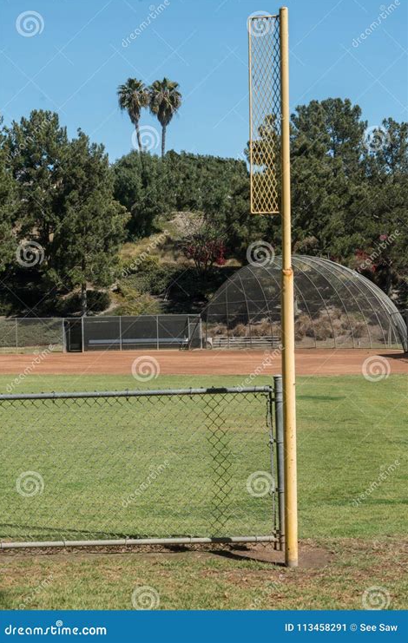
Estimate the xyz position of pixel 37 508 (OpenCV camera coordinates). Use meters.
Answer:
(-1.84, 2.07, 8.24)

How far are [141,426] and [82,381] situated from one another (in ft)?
33.9

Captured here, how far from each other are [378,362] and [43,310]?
30525 mm

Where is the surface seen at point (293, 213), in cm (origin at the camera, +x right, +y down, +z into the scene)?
(620, -749, 5144)

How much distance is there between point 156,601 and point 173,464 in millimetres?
5165

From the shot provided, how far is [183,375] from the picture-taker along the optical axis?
25720 millimetres

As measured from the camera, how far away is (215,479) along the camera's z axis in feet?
31.3

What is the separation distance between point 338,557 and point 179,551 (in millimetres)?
1393

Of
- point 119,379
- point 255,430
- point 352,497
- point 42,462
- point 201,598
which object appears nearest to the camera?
point 201,598

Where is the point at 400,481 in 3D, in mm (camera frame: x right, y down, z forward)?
(2456, 1995, 9310)

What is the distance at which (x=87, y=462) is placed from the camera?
1058 cm

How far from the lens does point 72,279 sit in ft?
167

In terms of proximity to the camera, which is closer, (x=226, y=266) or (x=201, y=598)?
(x=201, y=598)

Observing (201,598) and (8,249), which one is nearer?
(201,598)

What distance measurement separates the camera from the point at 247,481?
9.51 meters

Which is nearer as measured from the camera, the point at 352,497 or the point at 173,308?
the point at 352,497

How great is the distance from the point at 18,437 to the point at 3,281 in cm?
4573

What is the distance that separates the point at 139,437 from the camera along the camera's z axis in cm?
1262

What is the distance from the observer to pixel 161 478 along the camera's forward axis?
31.6 feet

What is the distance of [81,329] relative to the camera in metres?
45.3

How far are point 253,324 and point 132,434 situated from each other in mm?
31041

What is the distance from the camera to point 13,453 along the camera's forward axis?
11.3 m

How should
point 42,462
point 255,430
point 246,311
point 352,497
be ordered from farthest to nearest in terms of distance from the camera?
point 246,311 > point 255,430 > point 42,462 > point 352,497
